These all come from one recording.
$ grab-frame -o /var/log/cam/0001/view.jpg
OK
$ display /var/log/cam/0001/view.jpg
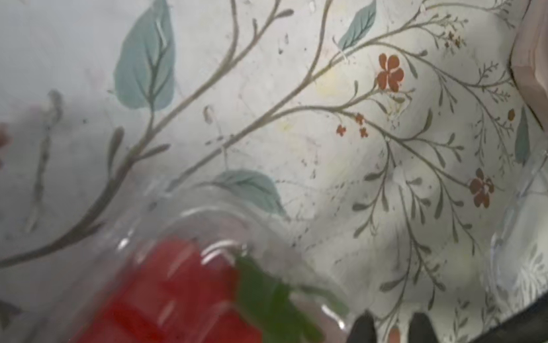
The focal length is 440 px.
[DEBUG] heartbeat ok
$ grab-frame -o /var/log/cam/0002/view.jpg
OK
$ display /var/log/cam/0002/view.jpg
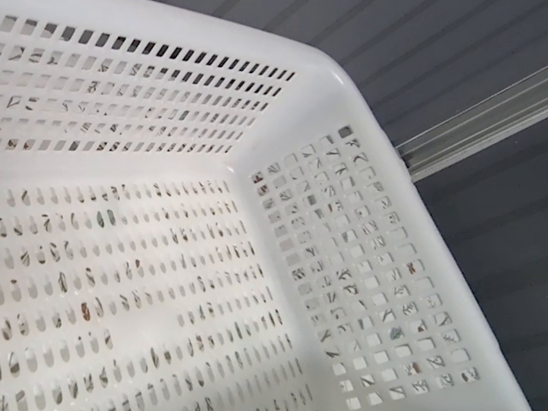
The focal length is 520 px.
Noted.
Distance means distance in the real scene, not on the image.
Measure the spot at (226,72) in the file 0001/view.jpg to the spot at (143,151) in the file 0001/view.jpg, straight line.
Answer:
1.2 inches
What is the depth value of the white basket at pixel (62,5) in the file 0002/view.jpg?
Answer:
7.9 inches
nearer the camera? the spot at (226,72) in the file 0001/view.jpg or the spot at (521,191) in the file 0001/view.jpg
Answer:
the spot at (226,72) in the file 0001/view.jpg
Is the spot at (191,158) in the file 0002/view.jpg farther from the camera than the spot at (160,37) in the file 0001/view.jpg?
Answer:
yes
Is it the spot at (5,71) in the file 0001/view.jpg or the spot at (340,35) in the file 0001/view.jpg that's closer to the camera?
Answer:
the spot at (5,71) in the file 0001/view.jpg
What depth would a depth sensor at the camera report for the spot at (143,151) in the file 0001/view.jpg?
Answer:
4.9 inches
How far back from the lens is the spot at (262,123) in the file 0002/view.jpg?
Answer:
15.4 inches
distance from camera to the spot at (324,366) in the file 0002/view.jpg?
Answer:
15.2 inches
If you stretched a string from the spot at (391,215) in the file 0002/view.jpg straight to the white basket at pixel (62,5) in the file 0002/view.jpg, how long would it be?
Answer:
9.2 inches
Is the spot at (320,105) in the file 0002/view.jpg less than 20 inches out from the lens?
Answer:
yes
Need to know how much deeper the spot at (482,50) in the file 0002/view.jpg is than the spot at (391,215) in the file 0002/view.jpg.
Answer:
11.2 inches
